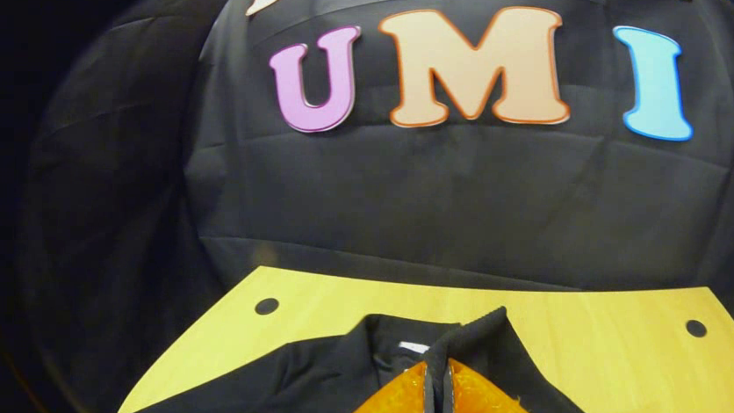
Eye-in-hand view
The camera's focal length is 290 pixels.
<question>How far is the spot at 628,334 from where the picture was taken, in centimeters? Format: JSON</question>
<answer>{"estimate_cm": 27.4}</answer>
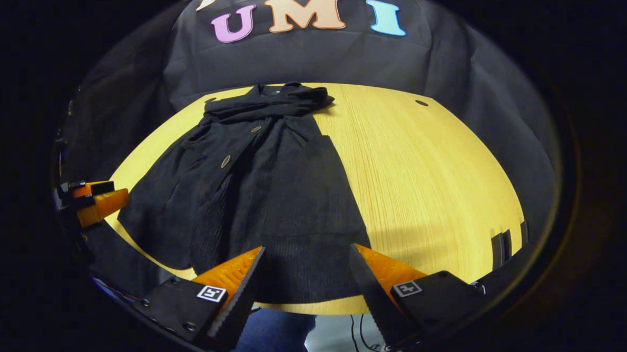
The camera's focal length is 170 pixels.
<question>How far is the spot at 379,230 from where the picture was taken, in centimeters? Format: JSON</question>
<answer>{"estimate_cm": 17.6}</answer>
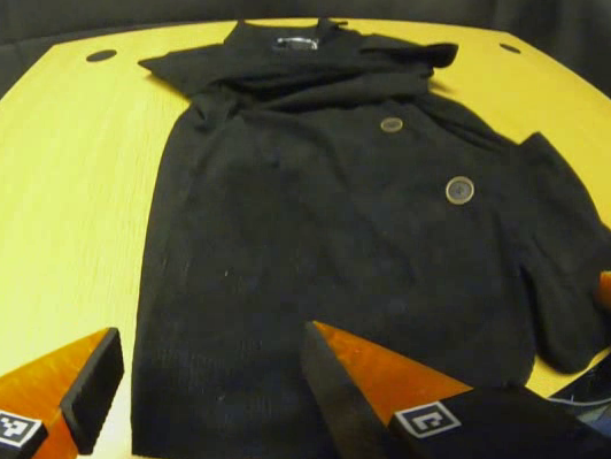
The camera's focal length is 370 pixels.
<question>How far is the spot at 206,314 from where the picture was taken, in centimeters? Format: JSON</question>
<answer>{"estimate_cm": 19.4}</answer>
